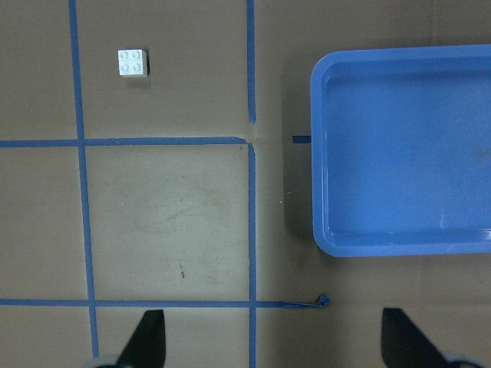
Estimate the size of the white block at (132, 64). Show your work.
Physical size ≈ 3.5 cm
Edges: (132, 50), (132, 77)
Size in the image = 77 − 50 = 27 px
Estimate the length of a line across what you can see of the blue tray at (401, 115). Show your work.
Physical size ≈ 26.4 cm
Edges: (400, 49), (404, 253)
Size in the image = √((404 − 400)² + (253 − 49)²) = 204 px
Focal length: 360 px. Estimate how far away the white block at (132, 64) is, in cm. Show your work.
Depth = focal length × physical size / size in the image = 360 × 3.5 / 27 = 46.7 cm
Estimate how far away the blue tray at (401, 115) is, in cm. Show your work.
Depth = focal length × physical size / size in the image = 360 × 26.4 / 204 = 46.6 cm
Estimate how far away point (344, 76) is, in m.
0.48
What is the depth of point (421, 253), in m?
0.48
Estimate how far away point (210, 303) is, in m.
0.52
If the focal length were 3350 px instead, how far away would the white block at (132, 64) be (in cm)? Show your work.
Depth = focal length × physical size / size in the image = 3350 × 3.5 / 27 = 434.3 cm
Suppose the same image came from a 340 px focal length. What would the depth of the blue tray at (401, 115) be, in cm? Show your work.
Depth = focal length × physical size / size in the image = 340 × 26.4 / 204 = 44.0 cm
